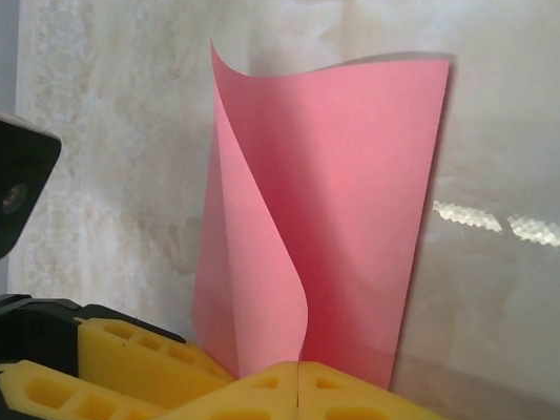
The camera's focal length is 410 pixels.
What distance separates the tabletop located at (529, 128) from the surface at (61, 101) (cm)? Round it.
Around 36 centimetres

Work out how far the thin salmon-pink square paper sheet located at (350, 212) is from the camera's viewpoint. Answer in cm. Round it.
Around 10 centimetres

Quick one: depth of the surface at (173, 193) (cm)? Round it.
Around 18 centimetres

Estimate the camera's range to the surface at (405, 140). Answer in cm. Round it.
Around 9 centimetres

